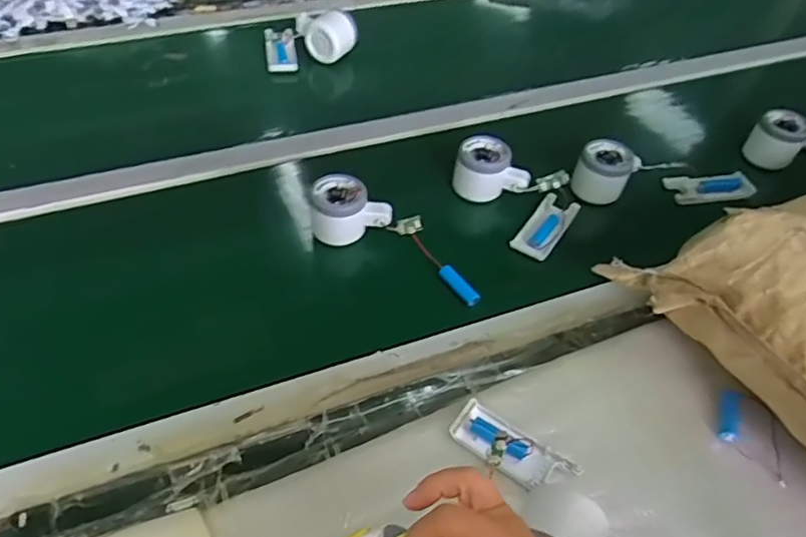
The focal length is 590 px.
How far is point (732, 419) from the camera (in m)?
0.503
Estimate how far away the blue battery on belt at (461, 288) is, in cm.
59.7
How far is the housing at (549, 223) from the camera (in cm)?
66.2
